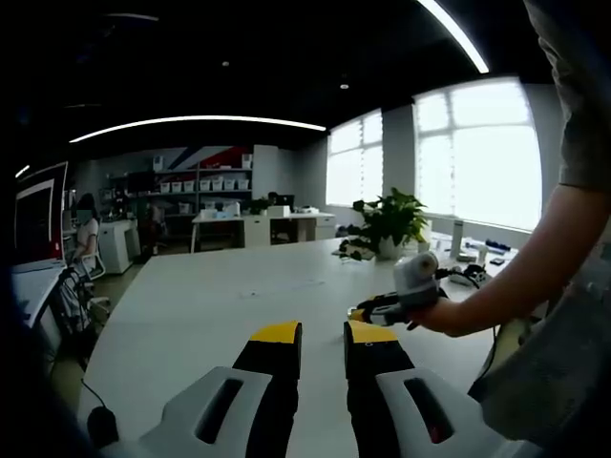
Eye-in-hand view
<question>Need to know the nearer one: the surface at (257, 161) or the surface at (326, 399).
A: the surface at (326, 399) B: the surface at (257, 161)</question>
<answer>A</answer>
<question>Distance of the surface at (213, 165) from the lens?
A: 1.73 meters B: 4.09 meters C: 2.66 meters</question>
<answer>B</answer>
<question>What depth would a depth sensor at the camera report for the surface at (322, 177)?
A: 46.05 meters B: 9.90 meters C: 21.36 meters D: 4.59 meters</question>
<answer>D</answer>
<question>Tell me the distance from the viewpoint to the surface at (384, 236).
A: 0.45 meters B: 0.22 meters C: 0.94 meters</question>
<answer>C</answer>
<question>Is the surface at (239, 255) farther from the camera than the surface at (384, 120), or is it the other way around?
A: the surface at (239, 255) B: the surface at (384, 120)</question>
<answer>B</answer>
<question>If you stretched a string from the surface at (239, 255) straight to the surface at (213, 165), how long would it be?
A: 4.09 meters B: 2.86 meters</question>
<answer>A</answer>
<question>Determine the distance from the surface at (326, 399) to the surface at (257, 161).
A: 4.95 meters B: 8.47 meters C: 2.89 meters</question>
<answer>A</answer>
